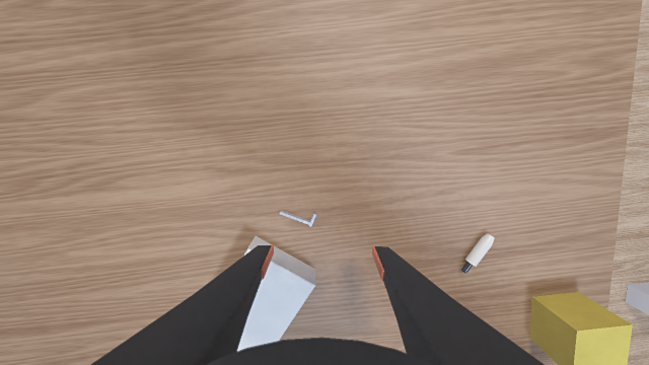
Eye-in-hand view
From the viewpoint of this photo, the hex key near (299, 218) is 24.5 cm away.
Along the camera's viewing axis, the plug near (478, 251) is 25.2 cm out.
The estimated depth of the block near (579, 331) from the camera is 22.7 cm.
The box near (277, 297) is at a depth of 23.1 cm.
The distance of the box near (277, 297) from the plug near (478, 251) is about 18.6 cm.
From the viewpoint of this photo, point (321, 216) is 24.9 cm away.
